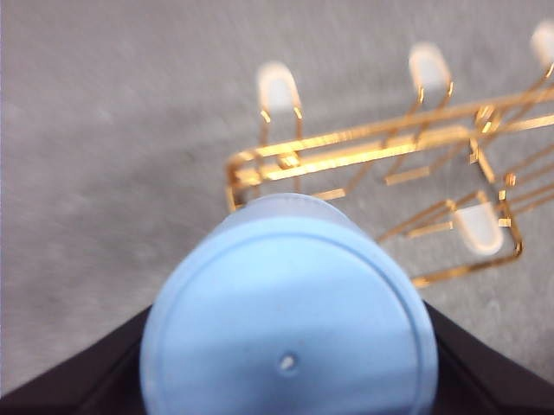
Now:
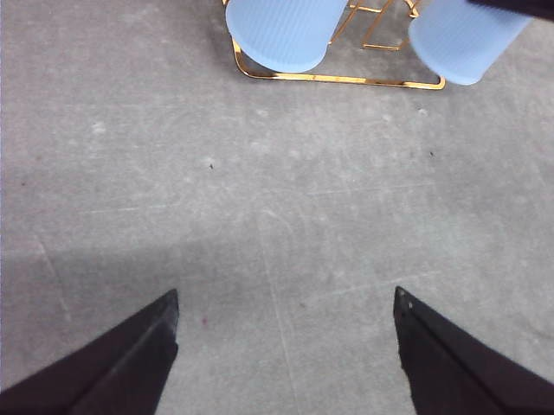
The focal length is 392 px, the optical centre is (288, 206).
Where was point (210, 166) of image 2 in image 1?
out of view
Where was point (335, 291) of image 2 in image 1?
out of view
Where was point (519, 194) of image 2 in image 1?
out of view
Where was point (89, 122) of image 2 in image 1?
out of view
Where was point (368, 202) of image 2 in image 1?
out of view
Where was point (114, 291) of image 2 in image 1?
out of view
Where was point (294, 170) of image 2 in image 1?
out of view
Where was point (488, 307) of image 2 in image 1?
out of view
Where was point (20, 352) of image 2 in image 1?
out of view
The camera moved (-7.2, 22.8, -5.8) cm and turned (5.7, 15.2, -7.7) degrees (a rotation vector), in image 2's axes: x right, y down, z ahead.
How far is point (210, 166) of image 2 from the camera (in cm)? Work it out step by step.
Same point in image 1: out of view, so can't triangulate
Estimated depth ≈ 29.6 cm
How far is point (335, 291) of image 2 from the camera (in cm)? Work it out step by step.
Same point in image 1: out of view, so can't triangulate
Estimated depth ≈ 29.4 cm
